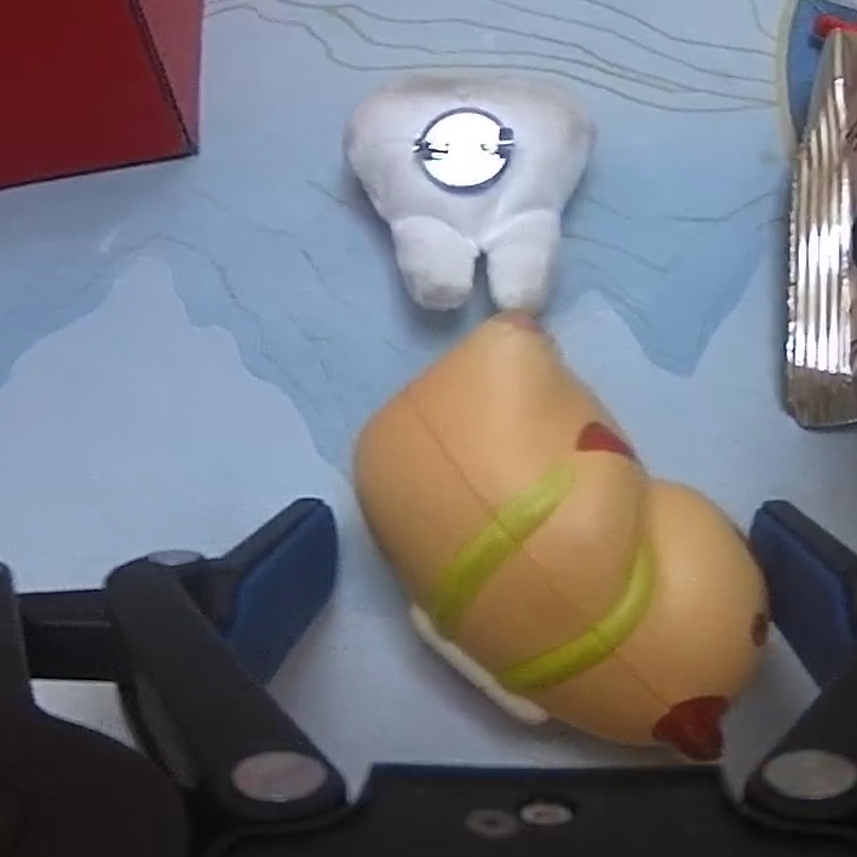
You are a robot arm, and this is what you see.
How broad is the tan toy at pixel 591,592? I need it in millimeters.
Somewhere near 41 mm.
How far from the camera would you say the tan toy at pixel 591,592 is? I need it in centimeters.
About 12.0 cm.
